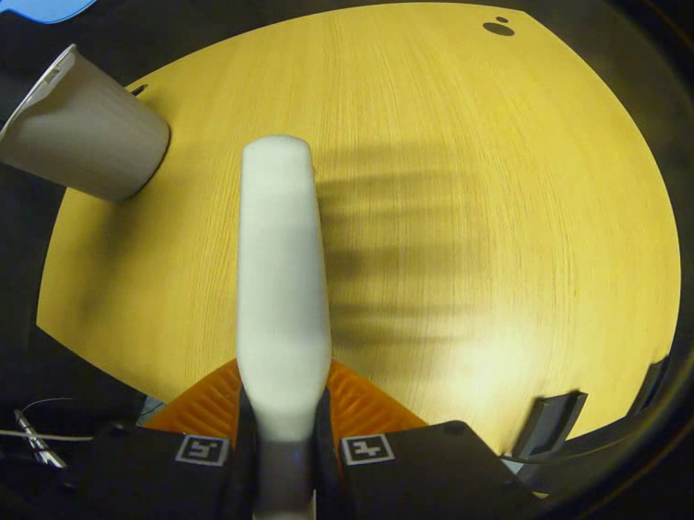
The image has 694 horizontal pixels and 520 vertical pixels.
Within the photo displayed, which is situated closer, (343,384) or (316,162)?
(343,384)

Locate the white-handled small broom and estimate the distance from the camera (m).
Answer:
[279, 276], 0.112 m

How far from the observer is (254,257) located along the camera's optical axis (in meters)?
0.12

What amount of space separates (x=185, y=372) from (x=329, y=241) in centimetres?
24.1

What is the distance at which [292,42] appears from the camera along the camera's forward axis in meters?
0.38

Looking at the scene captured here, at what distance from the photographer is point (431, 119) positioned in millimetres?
292

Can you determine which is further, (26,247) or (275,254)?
(26,247)

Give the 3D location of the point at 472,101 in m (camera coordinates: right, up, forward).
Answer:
(0.166, 0.206, 0.286)

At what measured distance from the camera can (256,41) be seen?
0.41 meters

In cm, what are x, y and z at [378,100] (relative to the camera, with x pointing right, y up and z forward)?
(5.1, 21.7, 31.1)

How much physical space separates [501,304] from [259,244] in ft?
0.74

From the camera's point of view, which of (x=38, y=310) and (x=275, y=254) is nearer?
(x=275, y=254)

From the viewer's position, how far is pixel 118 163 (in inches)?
11.58

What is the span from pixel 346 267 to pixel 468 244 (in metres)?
0.12

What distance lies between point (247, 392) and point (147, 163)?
0.41 m

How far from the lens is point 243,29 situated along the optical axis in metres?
0.42

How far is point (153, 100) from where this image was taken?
432 millimetres

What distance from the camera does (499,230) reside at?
10.03 inches
